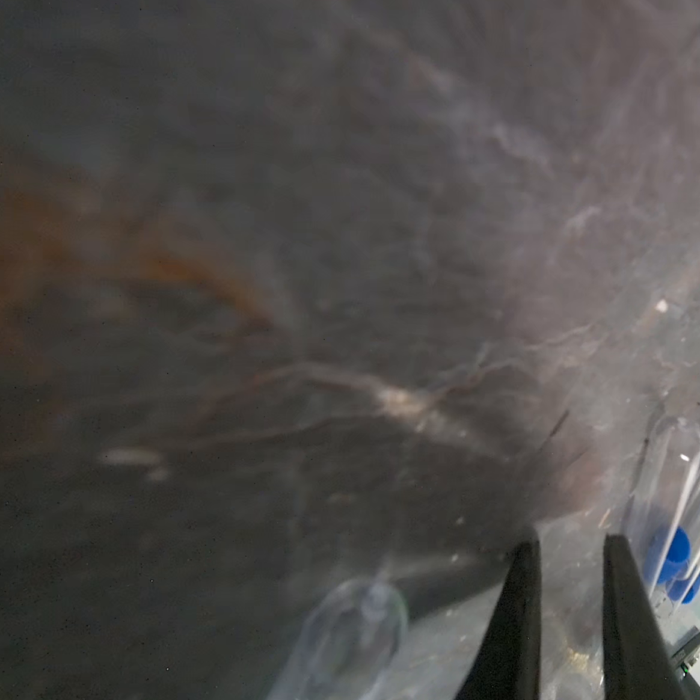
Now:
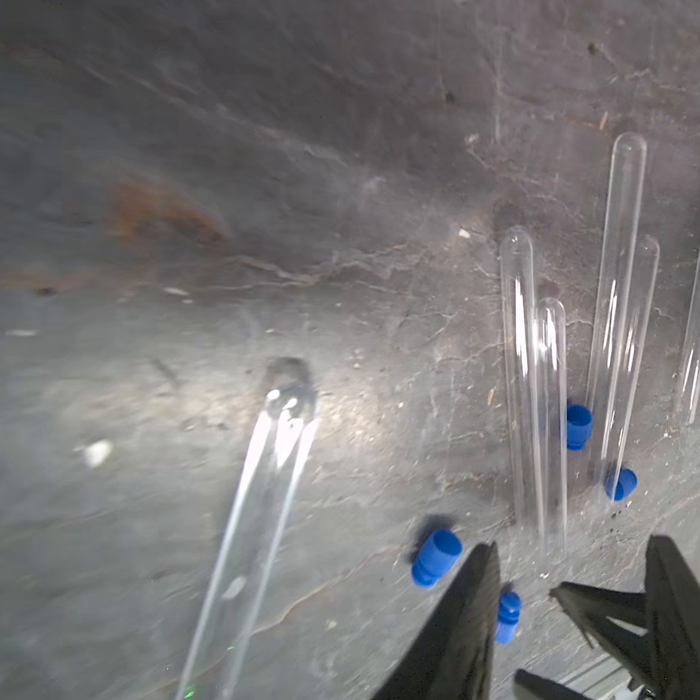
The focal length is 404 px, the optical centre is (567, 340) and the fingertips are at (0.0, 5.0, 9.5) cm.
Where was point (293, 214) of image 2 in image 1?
[426, 280]
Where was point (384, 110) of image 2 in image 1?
[645, 76]
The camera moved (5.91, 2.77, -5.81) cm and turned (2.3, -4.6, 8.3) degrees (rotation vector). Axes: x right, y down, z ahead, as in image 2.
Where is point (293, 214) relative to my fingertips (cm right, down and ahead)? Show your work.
Same point in image 1: (426, 280)
Lens distortion: small
Without the rotation = (426, 280) rotated by (-2.3, 4.6, -8.3) degrees = (456, 316)
Disparity in x = 456 - 293 = 163 px
Pixels from centre = 456 - 567 = -111 px
Depth = (focal length · move right - pixels from centre · move ahead) / disparity = (404 · 5.91 - (-111) · (-5.81)) / 163 = (2387.64 - 644.91) / 163 = 1742.73 / 163 = 10.7 cm
Right of the camera ≈ -7.3 cm
Down from the camera ≈ -3.1 cm
From the fingertips = (right, down, depth) - fingertips = (-7.3, -3.1, 10.7) - (0.0, 5.0, 9.5) = (-7.3, -8.1, 1.2) cm
Between the fingers? no
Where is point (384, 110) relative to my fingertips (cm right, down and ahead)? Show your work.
Same point in image 1: (645, 76)
Lens distortion: small
Without the rotation = (645, 76) rotated by (-2.3, 4.6, -8.3) degrees = (639, 84)
Disparity in x = 639 - 384 = 255 px
Pixels from centre = 639 - 567 = 72 px
Depth = (focal length · move right - pixels from centre · move ahead) / disparity = (404 · 5.91 - 72 · (-5.81)) / 255 = (2387.64 - (-418.32)) / 255 = 2805.96 / 255 = 11.0 cm
Right of the camera ≈ -5.0 cm
Down from the camera ≈ -5.9 cm
From the fingertips = (right, down, depth) - fingertips = (-5.0, -5.9, 11.0) - (0.0, 5.0, 9.5) = (-5.0, -10.9, 1.5) cm
Between the fingers? no
